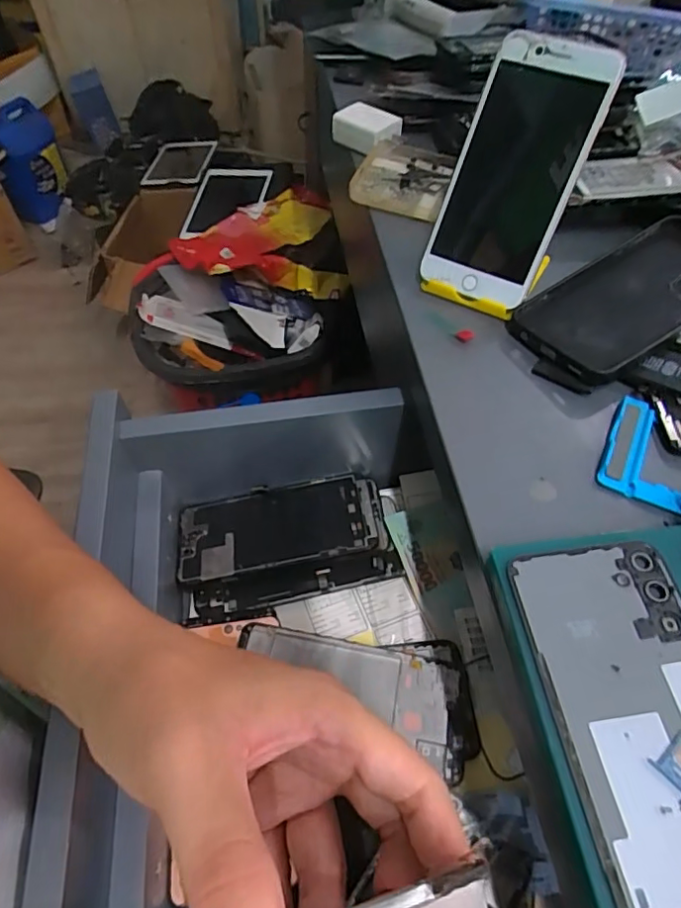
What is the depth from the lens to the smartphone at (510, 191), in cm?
35.7
